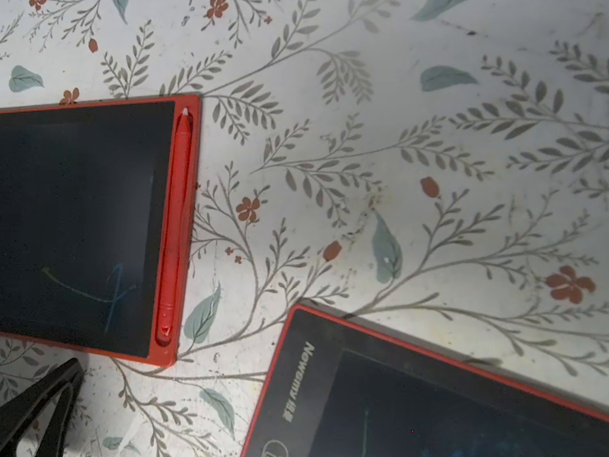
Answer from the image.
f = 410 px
**Question:** Estimate the distance from the camera to the spot at <445, 354>.
[1] 30 centimetres
[2] 20 centimetres
**Answer:** [2] 20 centimetres

**Question:** How far into the scene is the spot at <502, 401>, counting from the camera?
[1] 40 centimetres
[2] 19 centimetres
**Answer:** [2] 19 centimetres

**Question:** Quick one: depth of the spot at <491, 167>?
[1] 21 centimetres
[2] 31 centimetres
**Answer:** [1] 21 centimetres

**Question:** Kindly provide the distance between the spot at <225, 60> and the spot at <202, 194>.
[1] 7 centimetres
[2] 13 centimetres
[3] 24 centimetres
[4] 43 centimetres
**Answer:** [1] 7 centimetres

